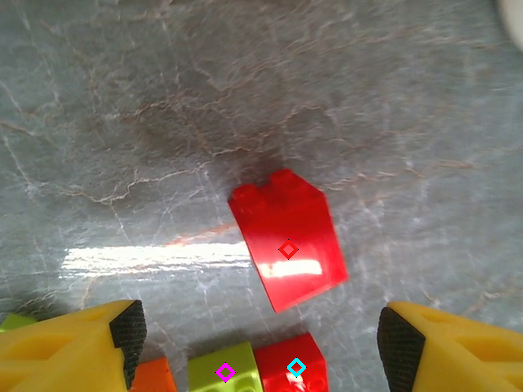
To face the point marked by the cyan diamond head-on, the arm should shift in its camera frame down.
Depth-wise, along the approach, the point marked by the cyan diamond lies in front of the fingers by 0.03 m.
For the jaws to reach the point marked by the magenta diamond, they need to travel 0.02 m to the left, 0.06 m down and 0.03 m forward.
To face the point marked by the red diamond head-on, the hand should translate 0.01 m to the right and 0.01 m up.
